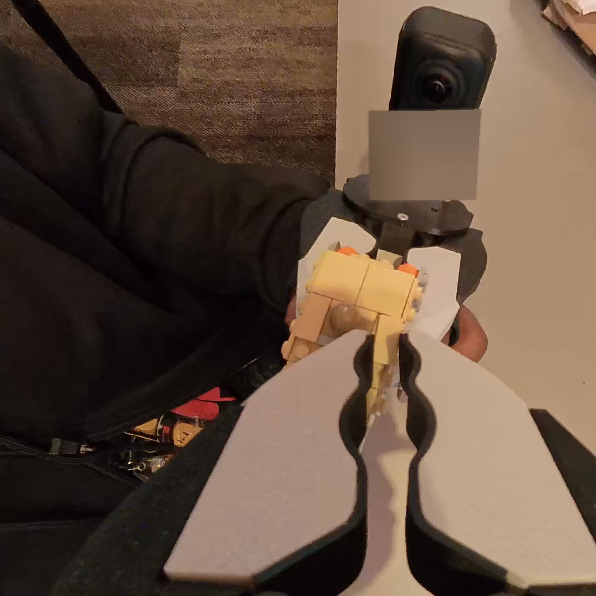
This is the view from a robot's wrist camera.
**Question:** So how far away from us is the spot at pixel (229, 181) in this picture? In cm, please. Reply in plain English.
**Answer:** Along the camera's viewing axis, the spot at pixel (229, 181) is 39.0 centimeters out.

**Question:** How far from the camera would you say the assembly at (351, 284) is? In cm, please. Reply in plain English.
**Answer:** The estimated depth of the assembly at (351, 284) from the camera is 15.4 centimeters.

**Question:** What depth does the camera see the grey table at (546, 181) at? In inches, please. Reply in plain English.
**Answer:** Seen from the camera, the grey table at (546, 181) lies at a depth of 14.2 inches.

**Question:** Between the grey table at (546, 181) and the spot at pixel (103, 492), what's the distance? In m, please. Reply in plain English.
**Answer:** The distance separating the grey table at (546, 181) and the spot at pixel (103, 492) is roughly 0.403 meters.

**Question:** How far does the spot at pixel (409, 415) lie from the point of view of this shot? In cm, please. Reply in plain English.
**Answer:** The spot at pixel (409, 415) lies at roughly 10.0 centimeters from the camera.

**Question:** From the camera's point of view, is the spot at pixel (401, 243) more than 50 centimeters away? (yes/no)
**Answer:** no

